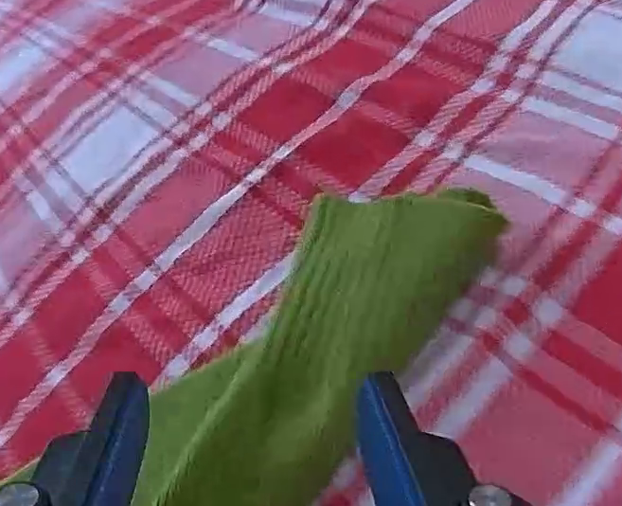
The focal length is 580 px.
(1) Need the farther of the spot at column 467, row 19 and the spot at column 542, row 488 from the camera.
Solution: The spot at column 467, row 19.
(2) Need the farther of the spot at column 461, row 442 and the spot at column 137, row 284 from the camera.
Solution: The spot at column 137, row 284.
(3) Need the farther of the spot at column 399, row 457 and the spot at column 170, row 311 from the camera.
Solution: The spot at column 170, row 311.
